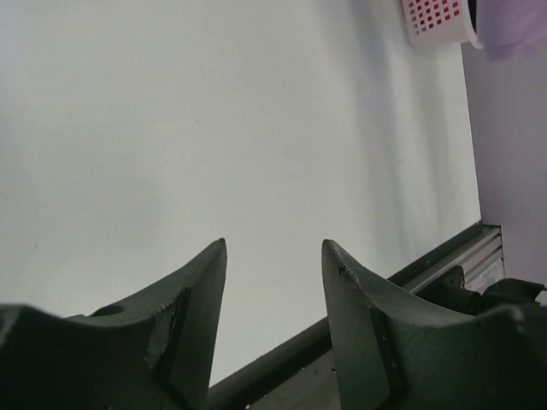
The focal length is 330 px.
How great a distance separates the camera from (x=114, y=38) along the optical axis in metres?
0.27

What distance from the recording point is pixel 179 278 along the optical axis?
0.319ft

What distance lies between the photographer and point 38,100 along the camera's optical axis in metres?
0.24

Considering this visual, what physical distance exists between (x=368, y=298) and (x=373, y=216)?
414mm

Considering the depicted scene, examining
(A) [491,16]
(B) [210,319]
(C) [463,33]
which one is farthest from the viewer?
(C) [463,33]

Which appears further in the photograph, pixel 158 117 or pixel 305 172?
pixel 305 172

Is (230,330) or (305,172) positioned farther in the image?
(305,172)

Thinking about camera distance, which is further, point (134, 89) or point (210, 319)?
point (134, 89)

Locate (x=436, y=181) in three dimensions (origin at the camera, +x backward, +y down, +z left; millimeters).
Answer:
(-587, -48, -289)

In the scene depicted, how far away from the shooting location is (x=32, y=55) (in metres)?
0.24

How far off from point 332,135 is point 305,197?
94mm

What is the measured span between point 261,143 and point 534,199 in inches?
25.07

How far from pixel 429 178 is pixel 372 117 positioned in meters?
0.18

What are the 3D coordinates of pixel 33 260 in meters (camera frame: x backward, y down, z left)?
(-0.238, 0.038, 0.174)

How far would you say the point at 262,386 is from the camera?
1.183ft

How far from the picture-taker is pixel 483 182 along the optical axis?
29.02 inches

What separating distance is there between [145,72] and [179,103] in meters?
0.04

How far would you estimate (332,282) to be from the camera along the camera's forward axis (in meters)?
0.12

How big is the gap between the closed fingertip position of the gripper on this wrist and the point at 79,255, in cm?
18.4

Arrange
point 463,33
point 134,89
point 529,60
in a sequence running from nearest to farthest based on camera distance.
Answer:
point 134,89 < point 463,33 < point 529,60

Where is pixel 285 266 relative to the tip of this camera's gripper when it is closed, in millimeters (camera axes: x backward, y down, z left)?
(-229, 50, -14)

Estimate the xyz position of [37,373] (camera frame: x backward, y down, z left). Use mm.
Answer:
(-37, 19, 27)

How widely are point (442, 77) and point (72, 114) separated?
1.984ft

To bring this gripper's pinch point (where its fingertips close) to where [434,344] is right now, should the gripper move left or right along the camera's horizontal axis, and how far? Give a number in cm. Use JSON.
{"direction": "right", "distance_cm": 2.4}

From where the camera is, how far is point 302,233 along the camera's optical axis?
15.52 inches

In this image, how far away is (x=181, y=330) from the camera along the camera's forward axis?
0.08 metres

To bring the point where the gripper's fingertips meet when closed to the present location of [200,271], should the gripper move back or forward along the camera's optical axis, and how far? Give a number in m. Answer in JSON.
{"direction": "back", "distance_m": 0.046}
